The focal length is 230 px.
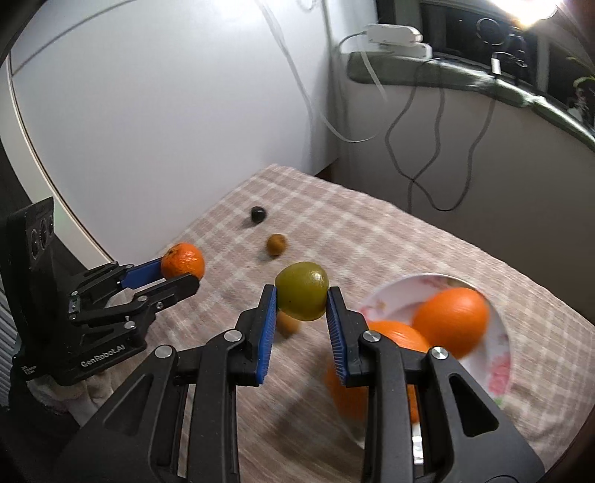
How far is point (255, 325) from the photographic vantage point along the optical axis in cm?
8.3

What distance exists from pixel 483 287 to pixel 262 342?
10.46 inches

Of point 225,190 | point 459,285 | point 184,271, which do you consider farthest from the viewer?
point 225,190

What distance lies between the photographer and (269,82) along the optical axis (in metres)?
0.369

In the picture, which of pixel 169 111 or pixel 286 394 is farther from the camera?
pixel 169 111

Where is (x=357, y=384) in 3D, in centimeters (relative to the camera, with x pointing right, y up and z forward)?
(2.0, -5.0, 6.3)

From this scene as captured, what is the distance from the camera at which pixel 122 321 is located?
10.5cm

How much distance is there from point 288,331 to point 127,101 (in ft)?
1.153

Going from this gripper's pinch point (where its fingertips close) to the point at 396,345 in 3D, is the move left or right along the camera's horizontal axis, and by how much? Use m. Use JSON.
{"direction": "right", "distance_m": 0.034}

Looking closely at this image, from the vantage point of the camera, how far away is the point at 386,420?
0.040 metres

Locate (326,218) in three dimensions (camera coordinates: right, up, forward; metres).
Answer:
(0.038, 0.022, 0.315)

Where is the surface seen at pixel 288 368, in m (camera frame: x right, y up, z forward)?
(-0.010, -0.125, 0.188)

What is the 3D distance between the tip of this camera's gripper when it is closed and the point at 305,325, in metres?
0.104

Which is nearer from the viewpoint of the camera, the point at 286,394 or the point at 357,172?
the point at 286,394

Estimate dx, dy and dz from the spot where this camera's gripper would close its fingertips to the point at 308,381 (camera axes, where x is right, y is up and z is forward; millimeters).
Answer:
(7, -96, 47)

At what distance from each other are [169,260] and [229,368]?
0.128m

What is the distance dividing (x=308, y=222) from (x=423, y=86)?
1.235 ft

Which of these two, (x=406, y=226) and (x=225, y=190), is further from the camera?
(x=225, y=190)

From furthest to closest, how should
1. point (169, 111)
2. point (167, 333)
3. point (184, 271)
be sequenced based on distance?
1. point (169, 111)
2. point (167, 333)
3. point (184, 271)

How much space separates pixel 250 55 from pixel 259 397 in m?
0.491

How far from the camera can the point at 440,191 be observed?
0.483 m

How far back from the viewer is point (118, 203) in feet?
0.848

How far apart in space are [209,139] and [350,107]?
37.6cm

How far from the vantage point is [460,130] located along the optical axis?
0.350m

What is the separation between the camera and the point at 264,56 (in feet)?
1.080

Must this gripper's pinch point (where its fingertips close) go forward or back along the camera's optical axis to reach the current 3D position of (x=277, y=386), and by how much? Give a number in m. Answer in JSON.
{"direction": "forward", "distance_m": 0.046}

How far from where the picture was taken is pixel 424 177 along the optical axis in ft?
1.588
